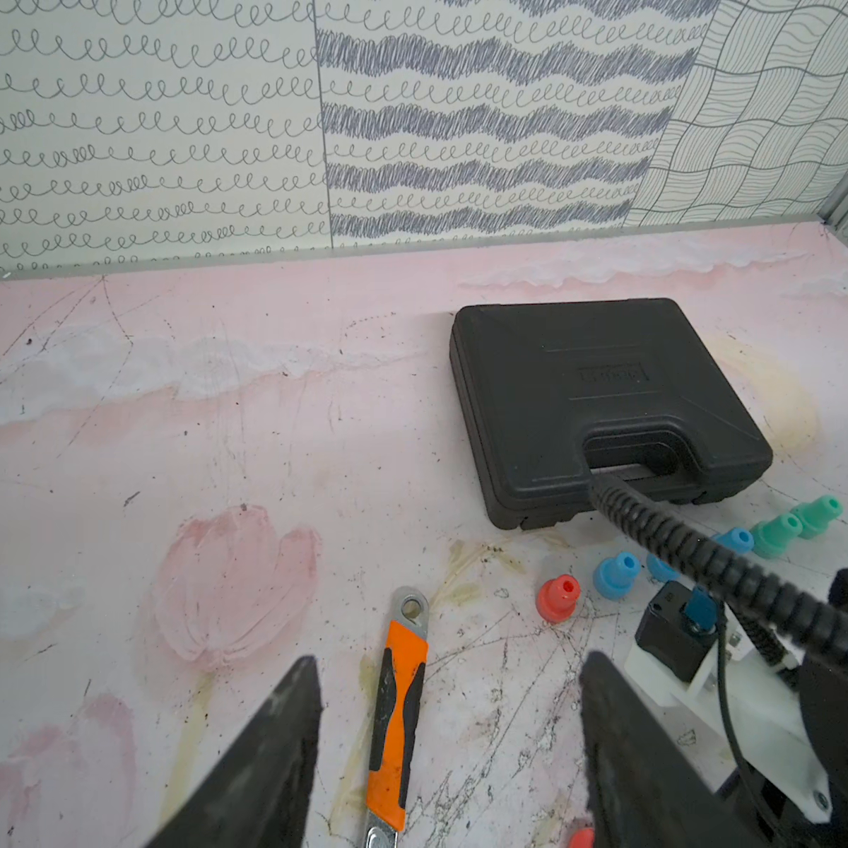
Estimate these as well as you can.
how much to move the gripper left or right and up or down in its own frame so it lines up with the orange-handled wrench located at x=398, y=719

left: 3 cm, then down: 20 cm

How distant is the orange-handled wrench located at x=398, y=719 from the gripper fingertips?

23 cm

